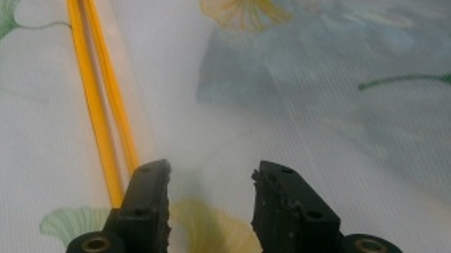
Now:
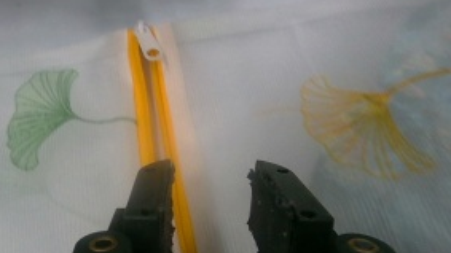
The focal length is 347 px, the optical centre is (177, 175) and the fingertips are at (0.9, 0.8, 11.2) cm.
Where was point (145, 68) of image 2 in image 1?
out of view
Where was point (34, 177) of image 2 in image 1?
out of view
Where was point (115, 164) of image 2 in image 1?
[56, 57]
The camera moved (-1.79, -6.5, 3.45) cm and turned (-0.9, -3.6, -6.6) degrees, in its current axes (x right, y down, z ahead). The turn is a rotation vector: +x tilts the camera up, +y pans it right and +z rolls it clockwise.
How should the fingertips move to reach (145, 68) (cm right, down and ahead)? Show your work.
Same point in image 1: out of view, so can't triangulate
Estimated depth ≈ 16.1 cm
Right of the camera = (x - centre x) · depth / focal length = (145 - 177) · 16.1 / 347 = -1.5 cm
Down from the camera = (y - centre y) · depth / focal length = (68 - 175) · 16.1 / 347 = -5.0 cm
From the fingertips = (right, down, depth) - fingertips = (-1.5, -5.0, 16.1) - (0.9, 0.8, 11.2) = (-2.4, -5.8, 4.9) cm
Between the fingers? no
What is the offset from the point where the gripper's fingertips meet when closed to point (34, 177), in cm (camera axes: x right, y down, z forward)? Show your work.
Same point in image 1: out of view, so can't triangulate
Estimated depth ≈ 14.4 cm
Right of the camera = (x - centre x) · depth / focal length = (34 - 177) · 14.4 / 347 = -5.9 cm
Down from the camera = (y - centre y) · depth / focal length = (177 - 175) · 14.4 / 347 = 0.1 cm
From the fingertips = (right, down, depth) - fingertips = (-5.9, 0.1, 14.4) - (0.9, 0.8, 11.2) = (-6.8, -0.7, 3.2) cm
Between the fingers? no
